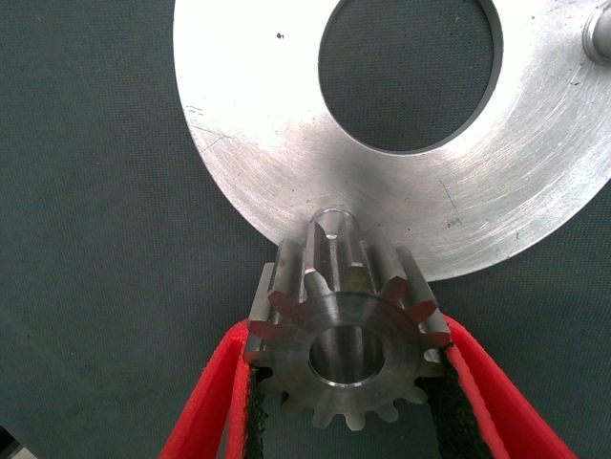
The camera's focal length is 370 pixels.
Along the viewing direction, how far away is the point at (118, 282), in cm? 14.2
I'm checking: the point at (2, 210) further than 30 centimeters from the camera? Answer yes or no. no
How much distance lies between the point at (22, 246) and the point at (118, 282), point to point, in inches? 1.6
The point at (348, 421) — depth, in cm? 8.1
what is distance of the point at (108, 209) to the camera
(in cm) 13.2
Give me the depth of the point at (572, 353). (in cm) 13.3
